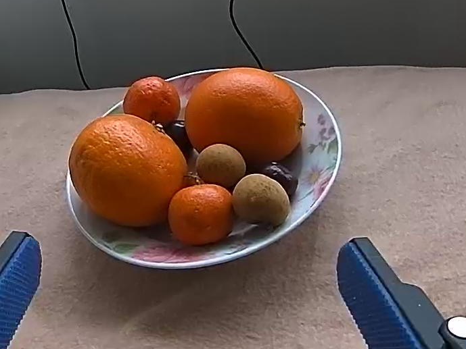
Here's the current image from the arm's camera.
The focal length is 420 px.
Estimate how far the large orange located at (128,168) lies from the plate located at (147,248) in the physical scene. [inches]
Approx. 2 inches
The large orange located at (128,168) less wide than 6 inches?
Yes
